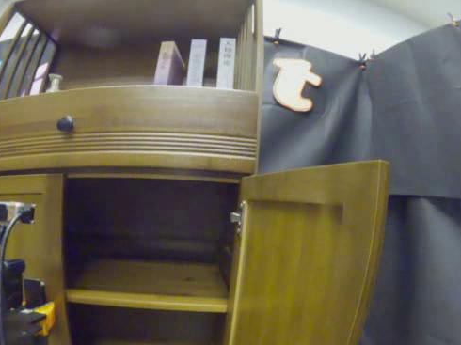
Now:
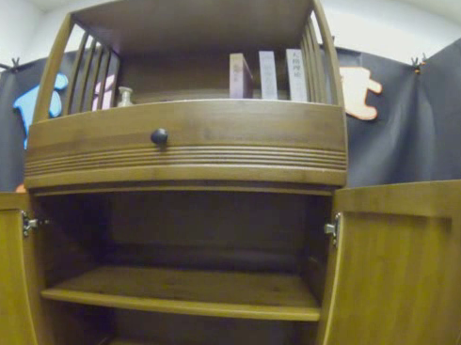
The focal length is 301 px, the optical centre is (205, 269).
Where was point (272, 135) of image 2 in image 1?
[181, 122]
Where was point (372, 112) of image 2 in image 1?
[307, 104]
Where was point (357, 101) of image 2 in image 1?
[292, 92]
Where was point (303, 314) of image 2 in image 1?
[212, 305]
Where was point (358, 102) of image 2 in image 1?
[294, 94]
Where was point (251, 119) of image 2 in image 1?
[161, 106]
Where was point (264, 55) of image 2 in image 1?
[197, 44]
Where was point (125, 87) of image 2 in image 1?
[56, 75]
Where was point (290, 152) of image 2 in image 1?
[197, 139]
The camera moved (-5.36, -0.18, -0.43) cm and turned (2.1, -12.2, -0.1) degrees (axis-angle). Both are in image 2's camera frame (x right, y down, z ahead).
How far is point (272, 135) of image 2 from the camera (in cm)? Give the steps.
Match in image 1: (181, 122)
Lens distortion: too large to triangulate
Estimated depth ≈ 41.1 cm
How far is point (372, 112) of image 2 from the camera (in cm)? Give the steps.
Match in image 1: (307, 104)
Lens distortion: too large to triangulate
Estimated depth ≈ 89.5 cm
